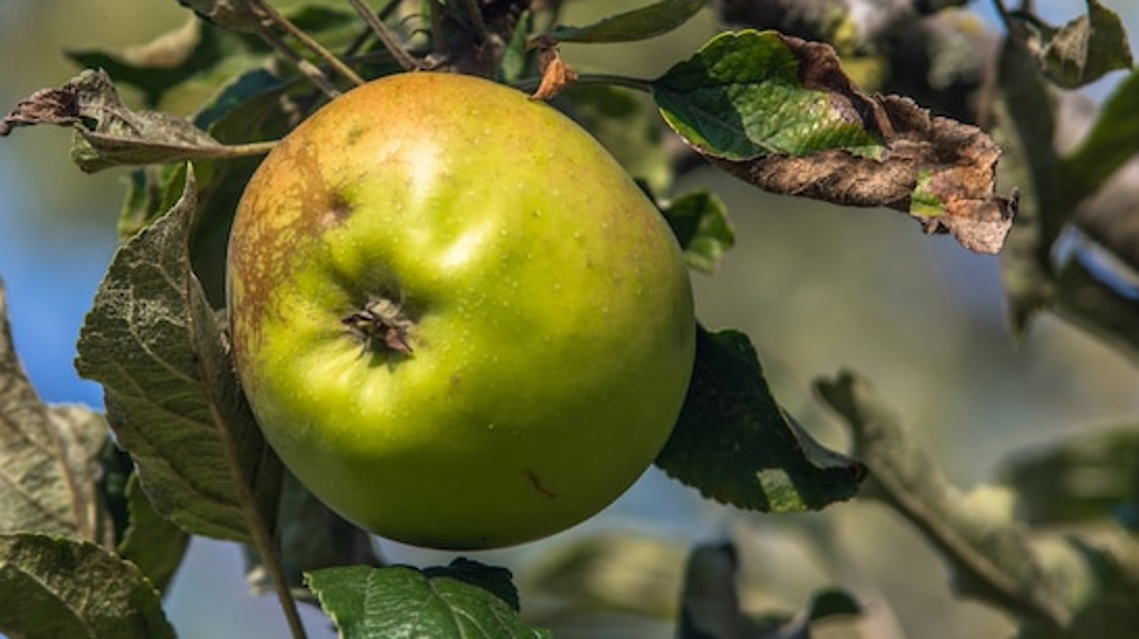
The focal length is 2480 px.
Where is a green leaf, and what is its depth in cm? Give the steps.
Position in the image: (178, 388)
Endpoints: (128, 242), (228, 538)
Span in the image = sqrt((228 - 128)**2 + (538 - 242)**2) = 312 px
Real span ~ 5.4 cm
Distance = focal length * real span / span in the image = 2480 * 5.4 / 312 = 42.9 cm
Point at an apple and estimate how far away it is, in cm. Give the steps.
Position in the image: (457, 315)
Endpoints: (302, 123), (606, 502)
Span in the image = sqrt((606 - 302)**2 + (502 - 123)**2) = 486 px
Real span ~ 7.7 cm
Distance = focal length * real span / span in the image = 2480 * 7.7 / 486 = 39.3 cm
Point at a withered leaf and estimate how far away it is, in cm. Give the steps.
Position in the image: (842, 136)
Endpoints: (667, 73), (1013, 207)
Span in the image = sqrt((1013 - 667)**2 + (207 - 73)**2) = 371 px
Real span ~ 6.3 cm
Distance = focal length * real span / span in the image = 2480 * 6.3 / 371 = 42.1 cm
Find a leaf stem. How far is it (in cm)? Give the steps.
Position in the image: (590, 82)
Endpoints: (513, 84), (650, 82)
Span in the image = sqrt((650 - 513)**2 + (84 - 82)**2) = 137 px
Real span ~ 2.4 cm
Distance = focal length * real span / span in the image = 2480 * 2.4 / 137 = 43.4 cm
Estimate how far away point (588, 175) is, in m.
0.401
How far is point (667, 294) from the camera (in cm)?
40.2
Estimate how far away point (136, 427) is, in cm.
43.2
